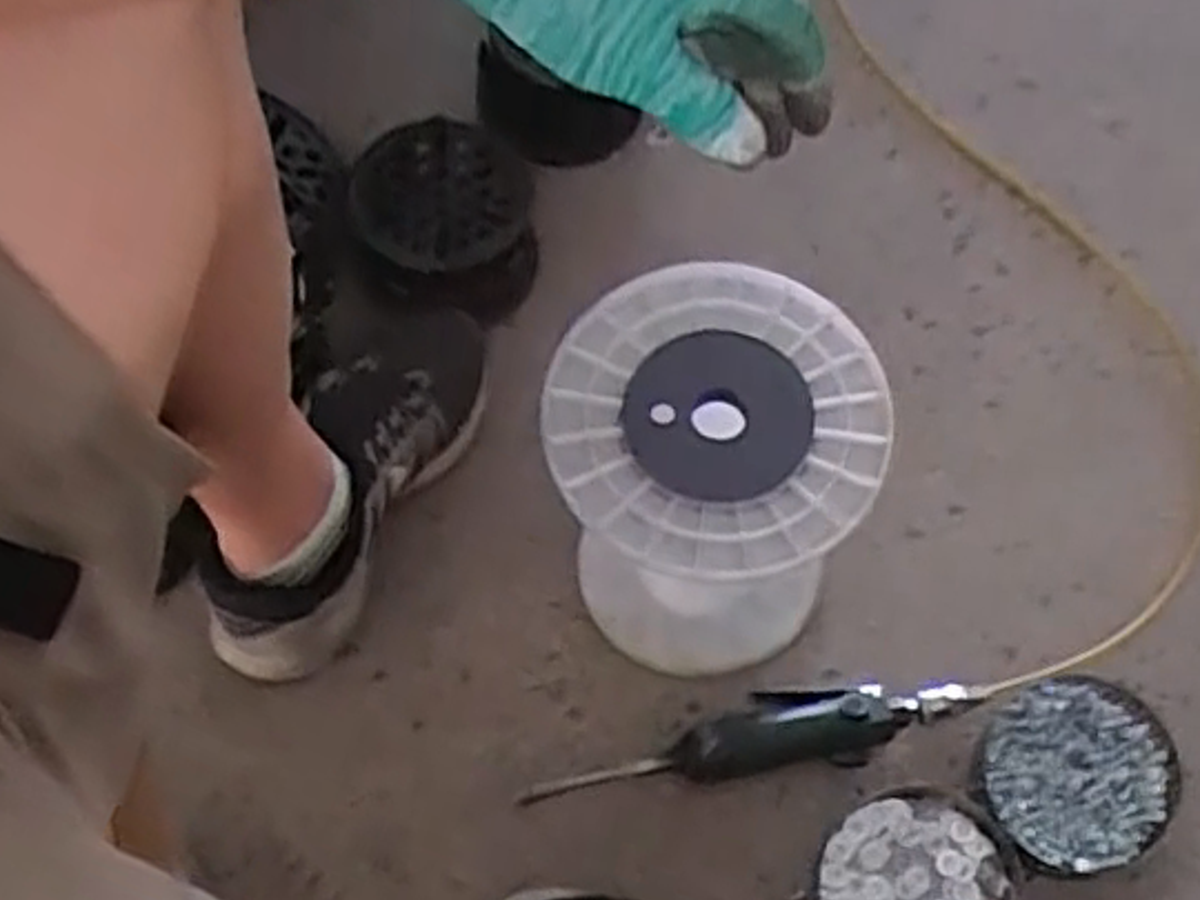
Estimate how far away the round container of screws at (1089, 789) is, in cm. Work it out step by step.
Endpoints: (971, 776), (1183, 776)
Real size ≈ 14.5 cm
Size in the image = 1183 - 971 = 212 px
Focal length ≈ 1260 px
Depth = focal length · real size / size in the image = 1260 · 14.5 / 212 = 86.2 cm
